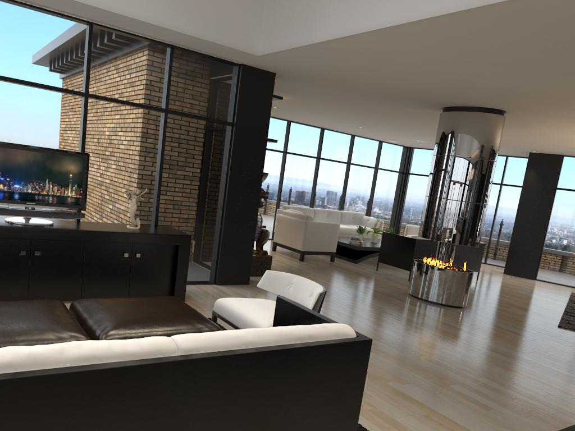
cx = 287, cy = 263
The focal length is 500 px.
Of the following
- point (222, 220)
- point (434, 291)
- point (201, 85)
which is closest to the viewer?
point (201, 85)

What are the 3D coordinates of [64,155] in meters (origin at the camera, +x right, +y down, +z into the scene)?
(-2.11, -1.02, 4.69)

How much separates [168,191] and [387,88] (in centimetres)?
299

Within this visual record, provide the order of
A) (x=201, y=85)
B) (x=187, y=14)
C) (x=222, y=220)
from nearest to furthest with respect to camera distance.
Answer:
(x=187, y=14) → (x=201, y=85) → (x=222, y=220)

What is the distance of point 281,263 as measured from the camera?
28.3ft

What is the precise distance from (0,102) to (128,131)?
123 centimetres

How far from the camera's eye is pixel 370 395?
11.9ft

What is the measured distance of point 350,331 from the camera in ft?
8.16

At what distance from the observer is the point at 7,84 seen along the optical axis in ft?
15.5

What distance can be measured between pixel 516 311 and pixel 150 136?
18.7 ft

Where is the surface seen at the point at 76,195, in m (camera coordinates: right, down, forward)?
(-2.06, -0.66, 4.82)

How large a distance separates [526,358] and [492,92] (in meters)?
2.96

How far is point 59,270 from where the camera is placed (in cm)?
468

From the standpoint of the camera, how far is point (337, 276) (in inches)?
321

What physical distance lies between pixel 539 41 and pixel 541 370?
295 centimetres

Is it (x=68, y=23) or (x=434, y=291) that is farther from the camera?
(x=434, y=291)

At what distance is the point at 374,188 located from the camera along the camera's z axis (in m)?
13.1

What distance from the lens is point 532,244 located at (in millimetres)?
10917

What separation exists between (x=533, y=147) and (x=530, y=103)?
4.62 m

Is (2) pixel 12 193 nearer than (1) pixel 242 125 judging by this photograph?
Yes

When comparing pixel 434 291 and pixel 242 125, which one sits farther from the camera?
pixel 434 291

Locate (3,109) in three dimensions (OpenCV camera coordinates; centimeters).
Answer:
(-272, -147, 475)

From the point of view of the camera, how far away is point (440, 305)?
7046mm
